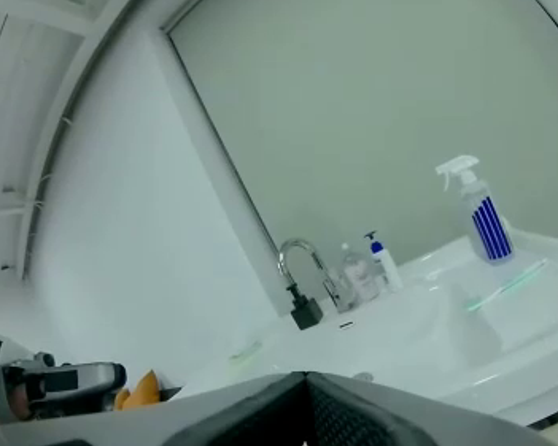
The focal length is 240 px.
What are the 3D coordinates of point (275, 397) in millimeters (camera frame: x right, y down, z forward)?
(-3, 63, 75)

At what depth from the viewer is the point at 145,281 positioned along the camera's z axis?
3.212ft

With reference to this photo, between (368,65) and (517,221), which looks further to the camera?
(368,65)

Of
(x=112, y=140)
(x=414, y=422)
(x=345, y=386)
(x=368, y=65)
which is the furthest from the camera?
(x=112, y=140)

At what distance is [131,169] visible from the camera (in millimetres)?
983

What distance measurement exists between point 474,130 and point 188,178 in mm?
1023

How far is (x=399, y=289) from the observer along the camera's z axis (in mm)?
534

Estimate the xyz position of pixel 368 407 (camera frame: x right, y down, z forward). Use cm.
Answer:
(2.7, 5.9, 6.0)

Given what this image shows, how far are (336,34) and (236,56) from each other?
424 mm

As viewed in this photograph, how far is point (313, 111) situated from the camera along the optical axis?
0.854 metres

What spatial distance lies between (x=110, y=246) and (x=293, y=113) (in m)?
1.017

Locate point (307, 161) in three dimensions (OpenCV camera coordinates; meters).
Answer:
(0.102, -0.229, 0.876)

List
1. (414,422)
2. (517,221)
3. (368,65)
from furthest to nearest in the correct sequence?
1. (368,65)
2. (517,221)
3. (414,422)

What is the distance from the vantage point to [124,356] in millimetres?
1119

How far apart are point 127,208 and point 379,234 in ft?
3.403

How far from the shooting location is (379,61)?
0.748 metres

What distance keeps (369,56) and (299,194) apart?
576 millimetres

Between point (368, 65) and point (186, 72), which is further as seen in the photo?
point (186, 72)

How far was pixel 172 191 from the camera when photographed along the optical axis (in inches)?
35.69

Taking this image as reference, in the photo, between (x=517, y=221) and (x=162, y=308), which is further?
(x=162, y=308)

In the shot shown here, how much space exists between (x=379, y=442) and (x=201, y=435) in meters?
0.050

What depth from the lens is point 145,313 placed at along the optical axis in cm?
100.0

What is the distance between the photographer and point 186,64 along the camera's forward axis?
3.437 ft
